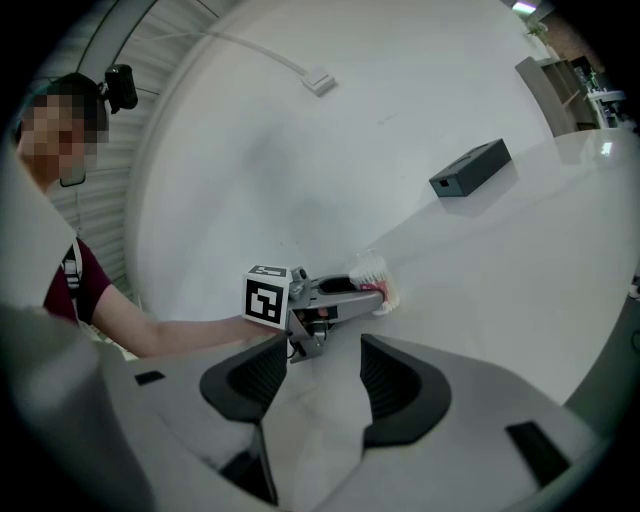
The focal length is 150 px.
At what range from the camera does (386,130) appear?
388 millimetres

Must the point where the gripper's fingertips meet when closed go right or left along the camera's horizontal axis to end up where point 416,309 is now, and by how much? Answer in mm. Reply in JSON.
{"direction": "right", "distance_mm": 133}

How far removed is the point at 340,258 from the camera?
22.67 inches

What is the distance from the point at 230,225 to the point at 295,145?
17.54 inches

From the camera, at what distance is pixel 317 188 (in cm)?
50.4

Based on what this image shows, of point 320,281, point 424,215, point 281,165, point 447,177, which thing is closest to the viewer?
point 320,281

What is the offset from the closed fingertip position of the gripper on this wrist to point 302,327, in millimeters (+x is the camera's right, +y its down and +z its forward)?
(-19, 37, 79)

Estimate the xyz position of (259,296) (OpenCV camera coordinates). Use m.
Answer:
(-0.078, 0.047, 0.177)

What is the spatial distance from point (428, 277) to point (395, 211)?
343mm

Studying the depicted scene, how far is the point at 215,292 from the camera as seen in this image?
814 mm

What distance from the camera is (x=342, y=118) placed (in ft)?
1.313

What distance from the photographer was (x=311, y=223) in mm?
552

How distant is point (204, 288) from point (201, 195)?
0.582m

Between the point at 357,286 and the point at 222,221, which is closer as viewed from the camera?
the point at 357,286

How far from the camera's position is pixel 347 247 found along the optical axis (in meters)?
0.556

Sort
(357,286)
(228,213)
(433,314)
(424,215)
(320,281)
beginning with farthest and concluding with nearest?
(228,213), (424,215), (320,281), (357,286), (433,314)

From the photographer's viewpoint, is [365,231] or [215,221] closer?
[365,231]

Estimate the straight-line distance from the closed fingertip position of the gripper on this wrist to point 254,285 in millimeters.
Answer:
107

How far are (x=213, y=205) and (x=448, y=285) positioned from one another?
0.872 metres

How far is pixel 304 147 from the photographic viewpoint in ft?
1.509

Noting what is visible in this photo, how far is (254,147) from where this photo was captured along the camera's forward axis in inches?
19.19

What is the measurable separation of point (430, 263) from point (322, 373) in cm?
24.9

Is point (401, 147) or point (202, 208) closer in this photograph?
point (401, 147)

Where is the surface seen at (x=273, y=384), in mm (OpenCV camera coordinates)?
(-29, 75, 73)

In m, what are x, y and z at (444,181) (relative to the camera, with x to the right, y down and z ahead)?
(0.352, -0.223, 0.337)

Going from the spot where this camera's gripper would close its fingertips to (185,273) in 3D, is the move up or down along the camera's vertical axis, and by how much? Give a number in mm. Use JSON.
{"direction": "down", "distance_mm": 49}

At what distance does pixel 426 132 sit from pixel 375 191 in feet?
0.931
